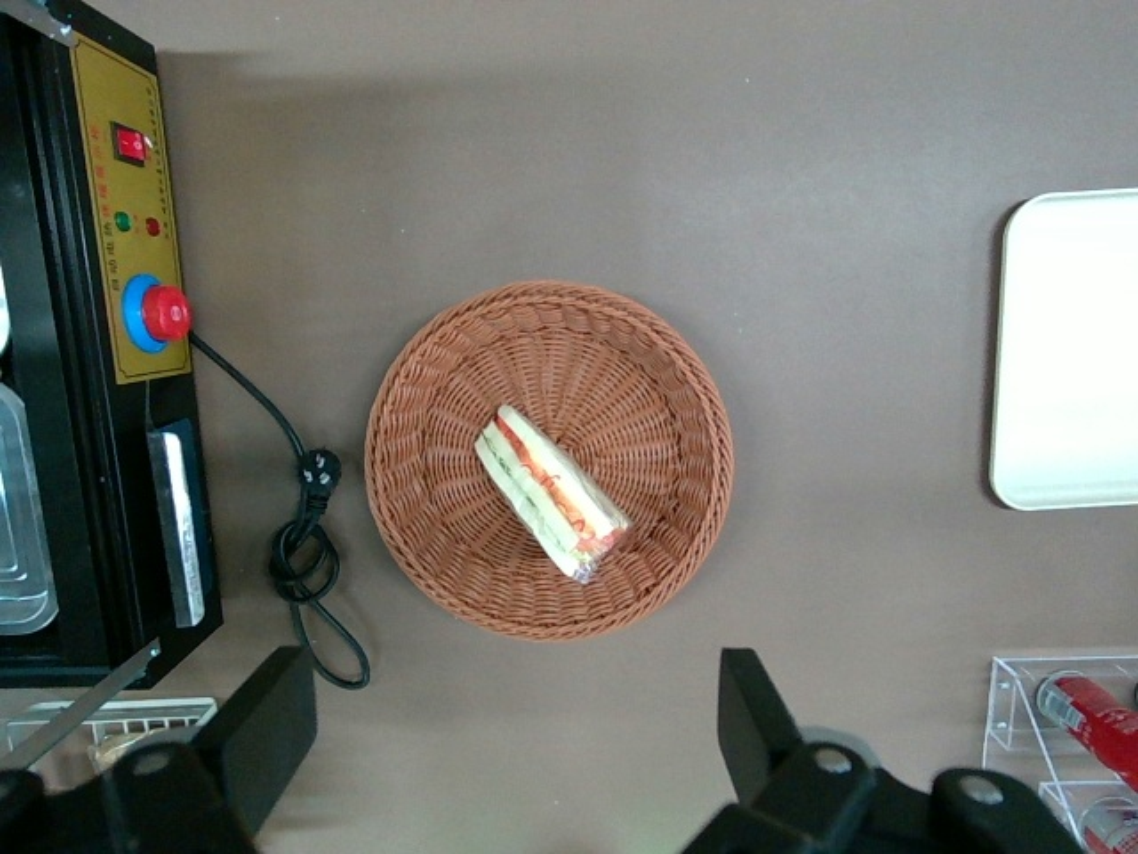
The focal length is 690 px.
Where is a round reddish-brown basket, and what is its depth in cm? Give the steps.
Pixel: (427, 516)
Opposite edges: (365, 460), (733, 460)
Apparent size = 733 − 365 = 368 px
True size ≈ 29.0 cm
Depth = focal length × true size ÷ apparent size = 690 × 29.0 ÷ 368 = 54.4 cm
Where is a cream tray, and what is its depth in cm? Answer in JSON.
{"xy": [1067, 347], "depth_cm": 57.8}
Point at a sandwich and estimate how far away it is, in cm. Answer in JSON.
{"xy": [550, 495], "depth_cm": 51.3}
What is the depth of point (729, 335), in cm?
58.1
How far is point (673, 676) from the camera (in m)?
0.640
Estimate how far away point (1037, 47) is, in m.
0.537
